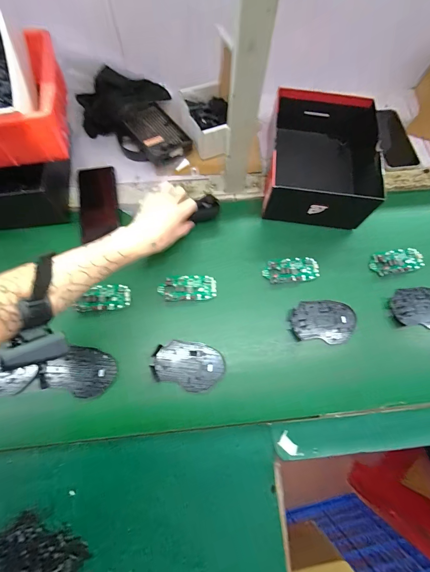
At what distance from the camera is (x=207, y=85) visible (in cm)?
54.2

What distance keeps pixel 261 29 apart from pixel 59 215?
1.352 ft

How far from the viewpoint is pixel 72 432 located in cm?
41.1

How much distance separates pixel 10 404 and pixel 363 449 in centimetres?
54.1

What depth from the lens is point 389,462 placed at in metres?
0.963

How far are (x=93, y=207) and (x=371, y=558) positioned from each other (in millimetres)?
1182

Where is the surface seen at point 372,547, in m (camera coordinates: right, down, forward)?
(0.456, 0.760, 0.781)

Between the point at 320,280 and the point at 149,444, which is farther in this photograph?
the point at 320,280

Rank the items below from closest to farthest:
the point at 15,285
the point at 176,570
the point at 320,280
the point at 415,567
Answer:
the point at 15,285 → the point at 176,570 → the point at 320,280 → the point at 415,567

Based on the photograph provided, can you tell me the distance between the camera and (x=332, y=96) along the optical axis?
0.530m

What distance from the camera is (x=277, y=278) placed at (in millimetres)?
476

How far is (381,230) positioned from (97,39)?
2.548ft

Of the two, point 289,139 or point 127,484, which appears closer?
point 127,484

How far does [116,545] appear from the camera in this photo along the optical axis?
364 millimetres

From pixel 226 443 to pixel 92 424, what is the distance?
20.8cm

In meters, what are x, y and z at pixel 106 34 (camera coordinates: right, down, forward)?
(-0.252, -0.585, 0.623)

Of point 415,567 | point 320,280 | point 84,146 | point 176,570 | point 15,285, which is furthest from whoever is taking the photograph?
point 415,567

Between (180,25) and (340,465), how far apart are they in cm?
156.7

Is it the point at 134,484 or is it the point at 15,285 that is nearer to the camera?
the point at 15,285

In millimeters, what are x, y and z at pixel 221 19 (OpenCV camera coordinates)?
(18, -694, 698)

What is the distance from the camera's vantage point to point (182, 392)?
433 millimetres

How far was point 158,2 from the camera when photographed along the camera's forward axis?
0.586m

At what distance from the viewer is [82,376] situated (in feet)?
1.402
